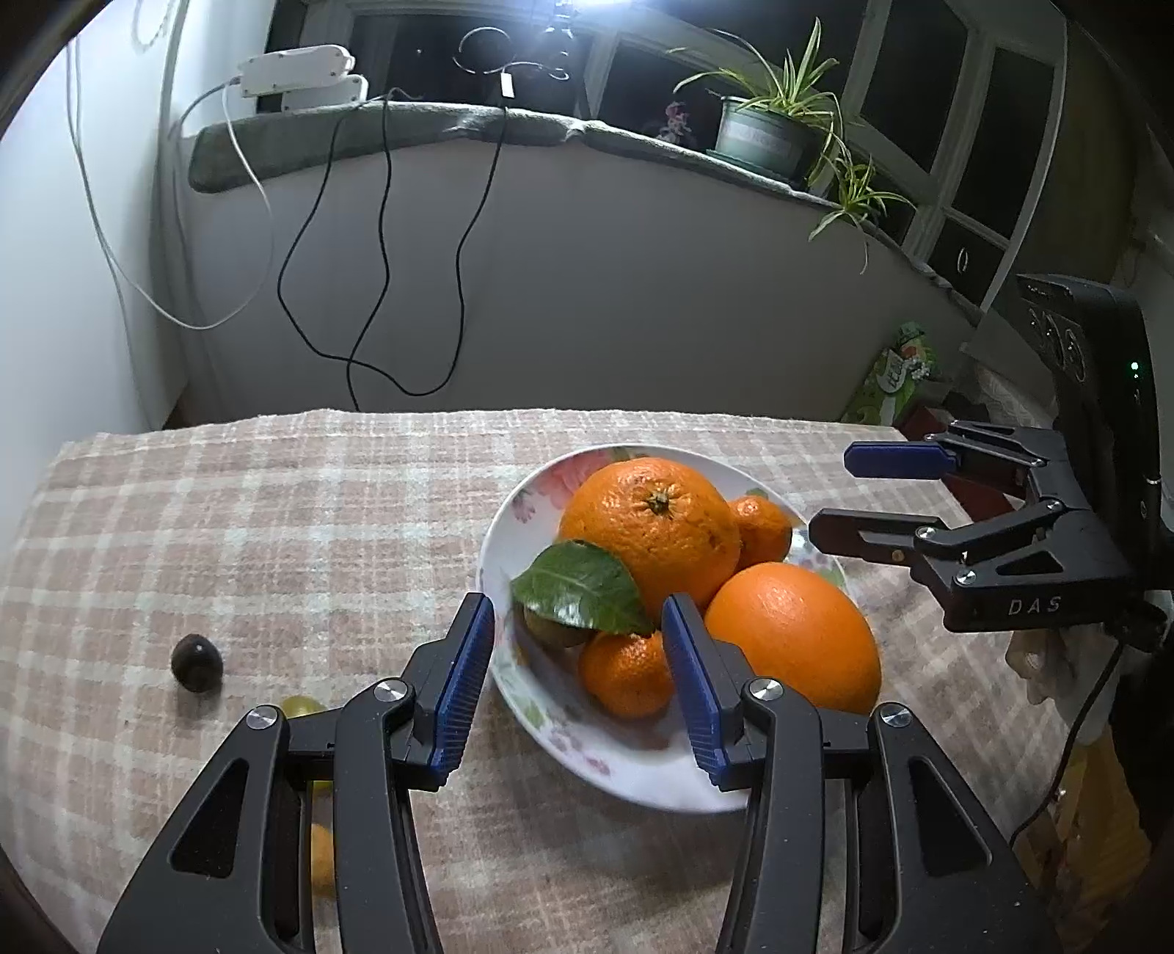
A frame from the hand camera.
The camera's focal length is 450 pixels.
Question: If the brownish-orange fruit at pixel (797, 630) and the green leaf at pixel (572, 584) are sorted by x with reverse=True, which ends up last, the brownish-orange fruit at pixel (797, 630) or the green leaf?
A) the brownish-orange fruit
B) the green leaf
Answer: B

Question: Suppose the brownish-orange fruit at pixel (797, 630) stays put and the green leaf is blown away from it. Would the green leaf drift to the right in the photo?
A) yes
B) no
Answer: B

